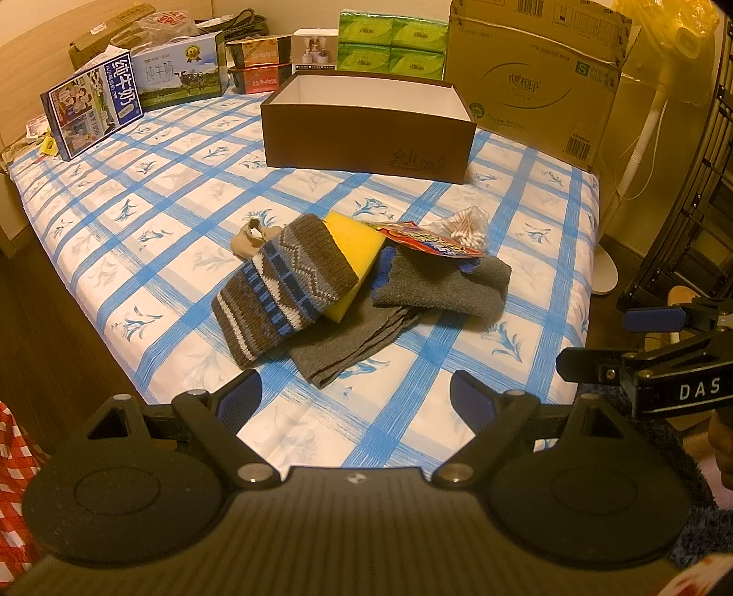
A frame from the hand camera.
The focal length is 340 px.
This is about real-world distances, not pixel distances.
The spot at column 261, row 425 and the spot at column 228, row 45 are 98.1 cm apart.
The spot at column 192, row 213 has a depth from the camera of 46.9 cm.
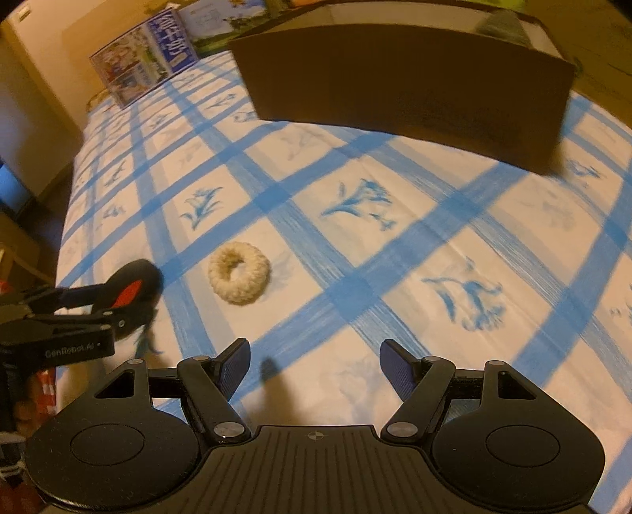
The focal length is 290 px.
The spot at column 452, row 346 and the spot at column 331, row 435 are 12.8 cm apart.
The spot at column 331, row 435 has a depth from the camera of 5.7 cm.
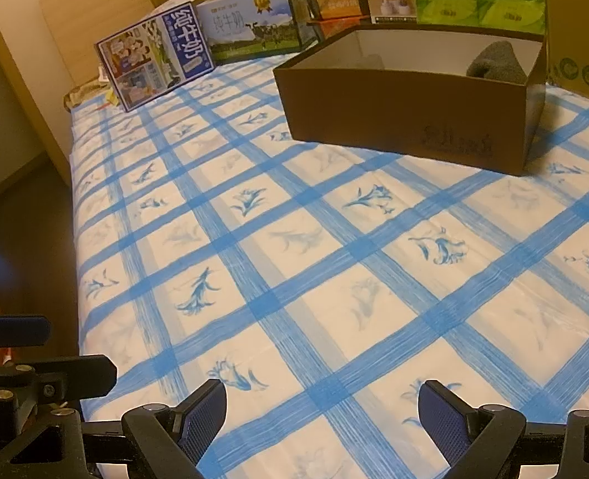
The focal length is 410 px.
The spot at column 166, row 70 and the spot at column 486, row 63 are 86.4 cm apart.
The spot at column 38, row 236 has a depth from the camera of 196.0 cm.
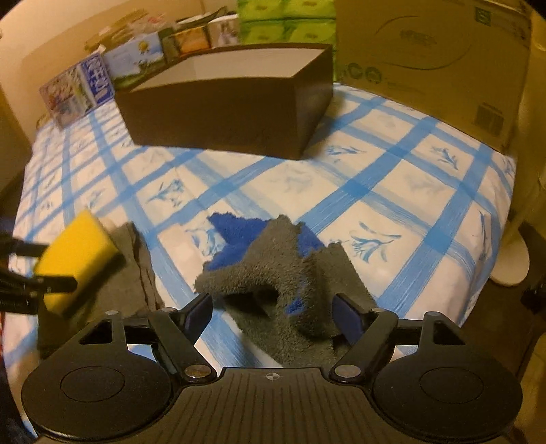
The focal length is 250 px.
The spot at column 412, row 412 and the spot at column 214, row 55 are 63.5 cm apart.
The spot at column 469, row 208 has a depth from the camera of 24.5 cm.
